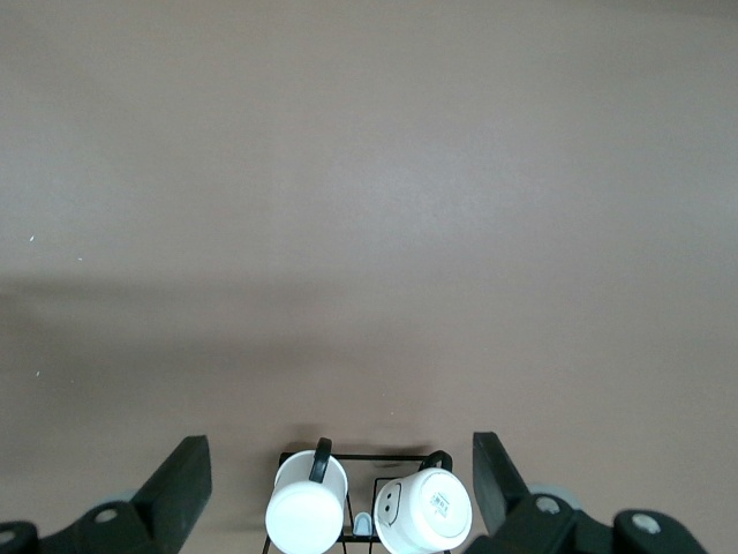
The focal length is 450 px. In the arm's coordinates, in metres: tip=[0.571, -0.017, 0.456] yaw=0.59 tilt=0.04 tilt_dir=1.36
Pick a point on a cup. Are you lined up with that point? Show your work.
Cup: at (311, 484)
Going straight down, the gripper lands at: (351, 293)
Gap right in the picture ≈ -0.045 m
Gap up in the picture ≈ -0.189 m
Picture right, in the arm's axes = (cos(yaw), sin(yaw)) = (cos(0.59), sin(0.59)) = (0.831, 0.556)
Picture up, in the arm's axes = (-sin(yaw), cos(yaw)) = (-0.556, 0.831)
Move = gap right × picture right + gap up × picture up = -0.045 × (0.831, 0.556) + (-0.189) × (-0.556, 0.831) = (0.068, -0.182) m
New position = tip + move = (0.571, -0.017) + (0.068, -0.182) = (0.639, -0.199) m
Length of the move = √(0.068² + (-0.182)²) = 0.194 m
Lined up (within 0.02 m)? 0.194 ≥ 0.02, so no
